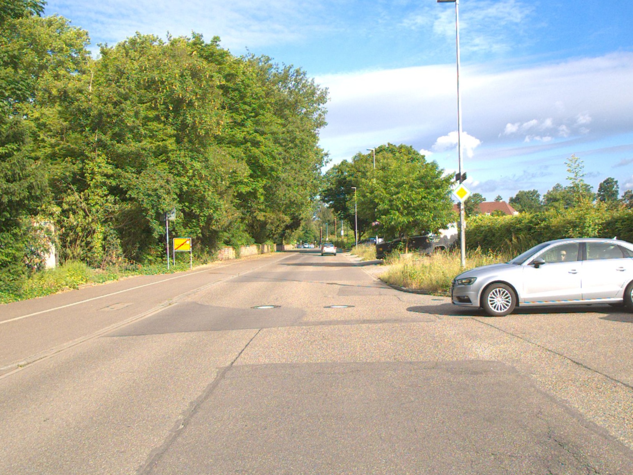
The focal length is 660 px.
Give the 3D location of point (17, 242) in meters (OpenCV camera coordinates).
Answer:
(-8.86, 0.13, 19.68)

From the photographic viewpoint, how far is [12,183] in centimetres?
1767

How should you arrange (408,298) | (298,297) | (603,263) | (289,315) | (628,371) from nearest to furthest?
1. (628,371)
2. (603,263)
3. (289,315)
4. (408,298)
5. (298,297)

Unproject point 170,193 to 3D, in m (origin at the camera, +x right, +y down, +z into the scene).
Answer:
(-7.84, -2.25, 35.41)

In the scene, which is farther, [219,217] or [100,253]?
[219,217]

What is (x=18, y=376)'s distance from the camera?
27.6 ft

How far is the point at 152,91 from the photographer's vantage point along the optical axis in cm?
3909

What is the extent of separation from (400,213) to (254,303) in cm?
2245

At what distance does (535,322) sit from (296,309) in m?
6.00

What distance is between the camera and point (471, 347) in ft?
28.5

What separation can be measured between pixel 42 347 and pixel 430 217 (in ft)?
95.4

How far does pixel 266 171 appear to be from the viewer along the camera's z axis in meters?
55.9

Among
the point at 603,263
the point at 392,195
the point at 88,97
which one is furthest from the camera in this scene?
the point at 392,195

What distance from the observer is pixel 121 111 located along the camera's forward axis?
3330 cm

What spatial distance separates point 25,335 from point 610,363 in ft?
31.9

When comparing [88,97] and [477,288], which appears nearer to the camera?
[477,288]

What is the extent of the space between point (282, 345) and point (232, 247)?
5460 centimetres

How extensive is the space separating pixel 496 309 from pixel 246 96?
4687 centimetres

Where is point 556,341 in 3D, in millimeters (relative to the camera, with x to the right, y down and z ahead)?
(3287, 1356, 9007)

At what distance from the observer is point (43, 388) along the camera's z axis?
7.38 metres

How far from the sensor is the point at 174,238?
37709 mm

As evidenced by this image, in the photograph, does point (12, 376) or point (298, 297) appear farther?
point (298, 297)

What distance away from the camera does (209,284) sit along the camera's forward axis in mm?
24645
